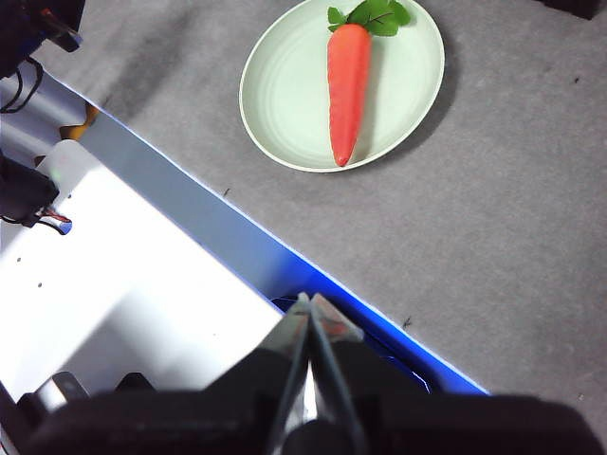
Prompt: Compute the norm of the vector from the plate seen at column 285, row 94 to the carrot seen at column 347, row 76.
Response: 7.9 centimeters

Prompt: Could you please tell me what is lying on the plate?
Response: A carrot with green leaves is lying on the plate.

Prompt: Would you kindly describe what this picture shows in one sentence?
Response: A robot gripper is seen above a grey surface with an orange-red carrot with green leaves on a pale green plate, beside a white area with a blue edge.

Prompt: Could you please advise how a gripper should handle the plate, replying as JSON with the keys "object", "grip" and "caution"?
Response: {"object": "plate", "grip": "hold it gently by the rim", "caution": "keep it level so that nothing slides off"}

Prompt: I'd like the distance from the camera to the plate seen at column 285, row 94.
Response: 44.5 centimeters

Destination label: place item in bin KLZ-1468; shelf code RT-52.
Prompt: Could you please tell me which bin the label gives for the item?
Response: The label gives bin KLZ-1468.

